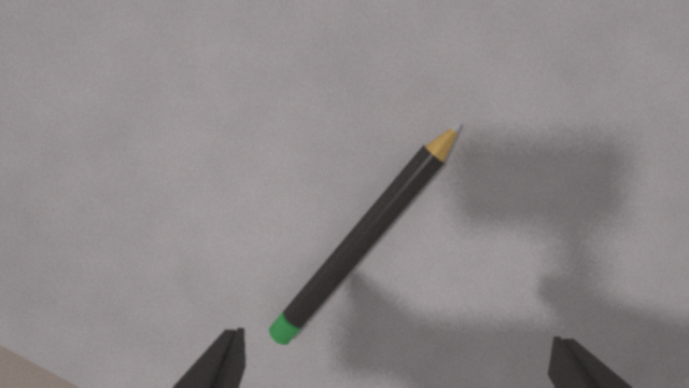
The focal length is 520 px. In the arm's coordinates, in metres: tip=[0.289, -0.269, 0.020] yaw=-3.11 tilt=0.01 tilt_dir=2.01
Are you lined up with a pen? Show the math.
Pen: pixel (363, 236)
Going straight down, the gripper lands at: (380, 229)
Offset right in the picture: about -0.005 m
Offset up in the picture: about -0.003 m
Picture right, in the arm's axes = (cos(yaw), sin(yaw)) = (cos(-3.11), sin(-3.11)) = (-1.000, -0.032)
Picture up, in the arm's axes = (-sin(yaw), cos(yaw)) = (0.032, -1.000)
Move = offset right * picture right + offset up * picture up = -0.005 * (-1.000, -0.032) + (-0.003) * (0.032, -1.000) = (0.005, 0.003) m
New position = tip + move = (0.289, -0.269) + (0.005, 0.003) = (0.294, -0.266) m
Length of the move = sqrt(0.005^2 + 0.003^2) = 0.006 m
Lined up (within 0.02 m)? 0.006 < 0.02, so yes
